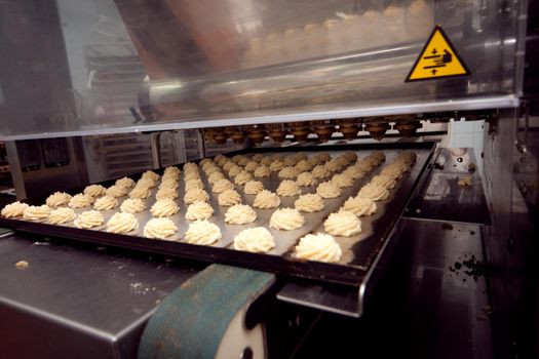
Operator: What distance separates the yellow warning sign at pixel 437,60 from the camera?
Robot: ~58.4 centimeters
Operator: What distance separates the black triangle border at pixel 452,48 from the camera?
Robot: ~57.4 centimeters
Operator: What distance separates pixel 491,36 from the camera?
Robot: ~57.4 centimeters
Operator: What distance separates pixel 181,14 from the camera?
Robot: ~85.1 centimeters
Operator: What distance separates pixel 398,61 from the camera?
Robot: ~68.5 centimeters
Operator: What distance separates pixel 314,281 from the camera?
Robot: ~60.6 centimeters
